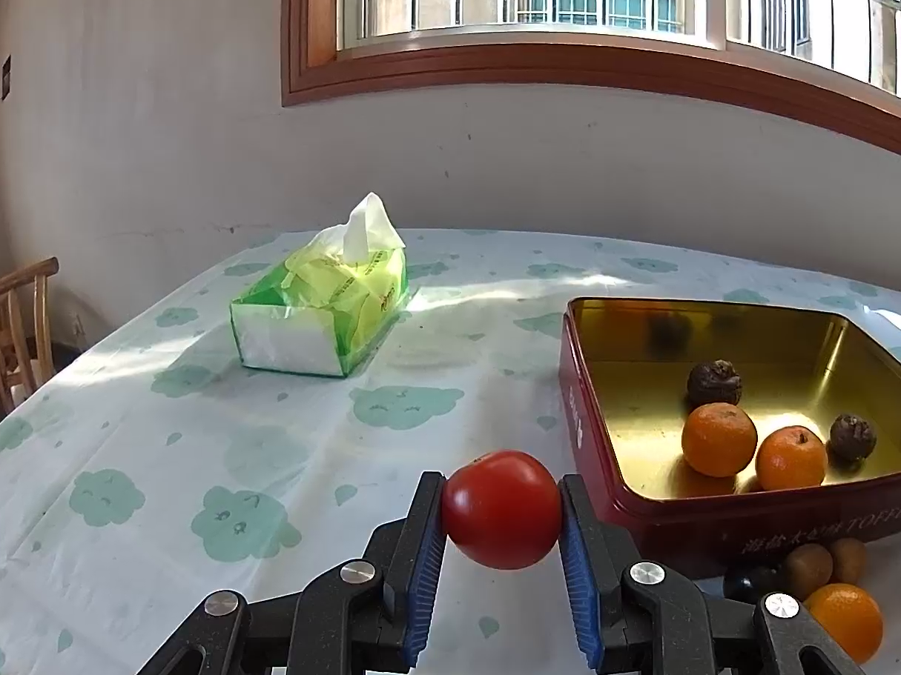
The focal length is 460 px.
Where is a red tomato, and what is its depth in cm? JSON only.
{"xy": [499, 505], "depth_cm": 10.2}
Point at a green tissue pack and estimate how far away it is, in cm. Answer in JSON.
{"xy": [326, 304], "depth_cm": 28.3}
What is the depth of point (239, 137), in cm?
73.7
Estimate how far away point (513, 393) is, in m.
0.28
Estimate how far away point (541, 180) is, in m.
0.68
